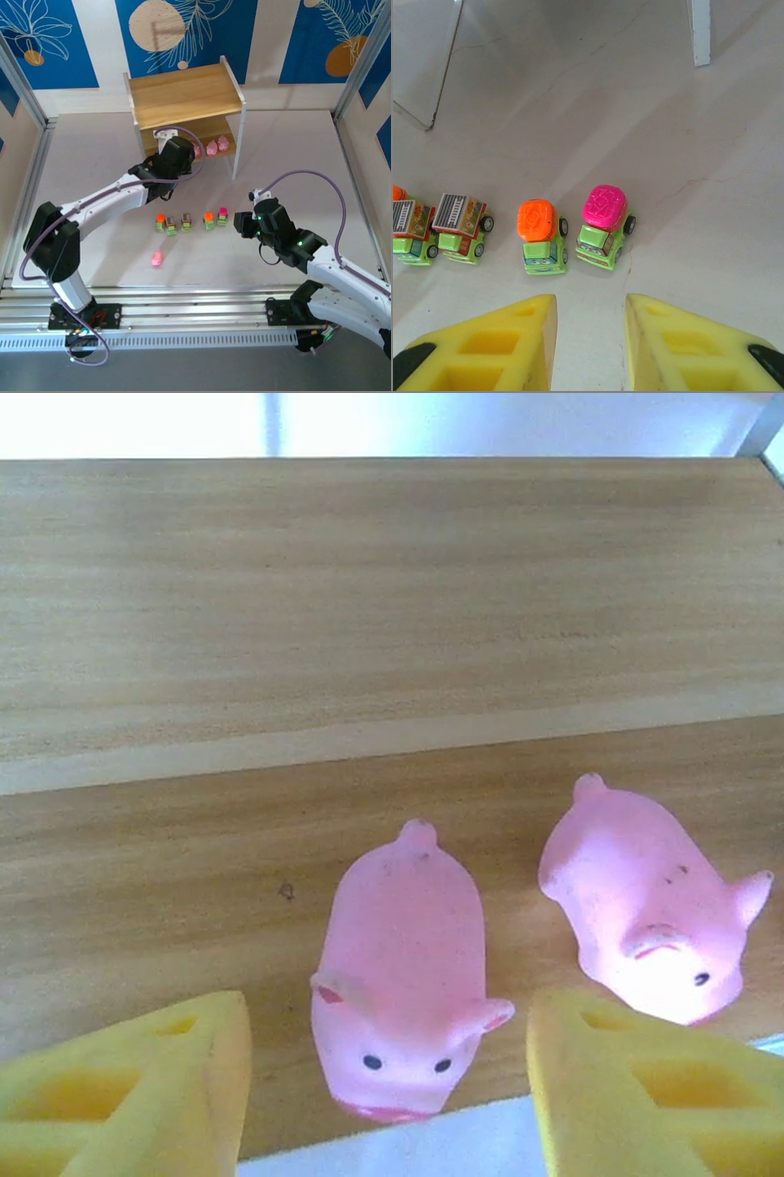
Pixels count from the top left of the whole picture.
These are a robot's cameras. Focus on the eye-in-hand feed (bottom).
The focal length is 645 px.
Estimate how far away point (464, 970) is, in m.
0.107
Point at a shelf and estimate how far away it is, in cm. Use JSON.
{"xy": [180, 638], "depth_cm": 16.5}
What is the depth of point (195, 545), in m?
0.182
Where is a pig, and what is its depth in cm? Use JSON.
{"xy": [402, 957], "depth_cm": 10.6}
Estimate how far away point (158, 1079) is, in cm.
6.7
